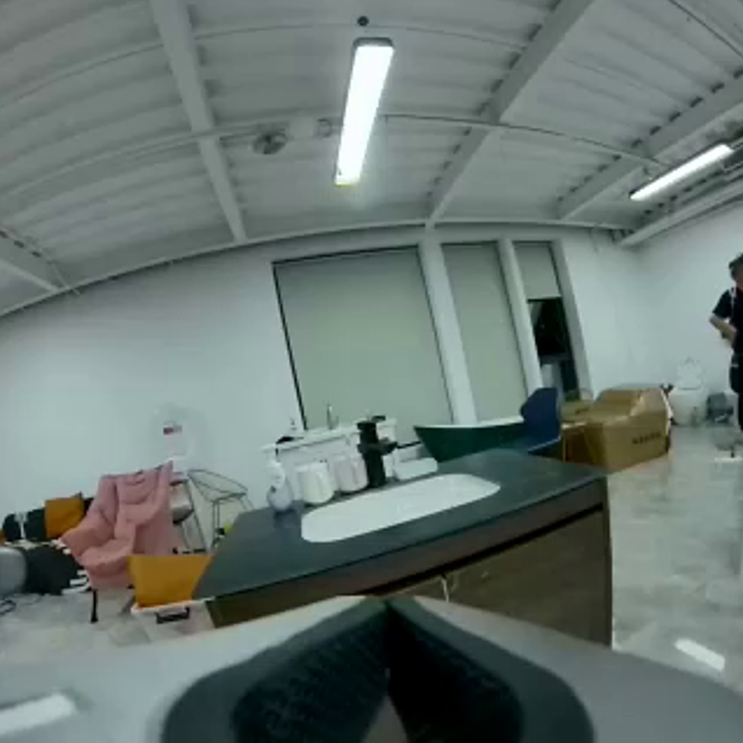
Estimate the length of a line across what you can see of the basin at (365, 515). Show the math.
Physical size ≈ 43.3 cm
Edges: (303, 531), (485, 480)
Size in the image = √((485 - 303)² + (531 - 480)²) = 189 px
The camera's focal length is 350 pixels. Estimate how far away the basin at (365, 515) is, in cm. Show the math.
Distance = focal length · physical size / size in the image = 350 · 43.3 / 189 = 80.2 cm
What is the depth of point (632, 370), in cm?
425.9
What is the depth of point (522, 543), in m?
0.61
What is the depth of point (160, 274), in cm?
296.8
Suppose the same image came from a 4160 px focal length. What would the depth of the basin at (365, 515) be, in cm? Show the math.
Distance = focal length · physical size / size in the image = 4160 · 43.3 / 189 = 953.1 cm
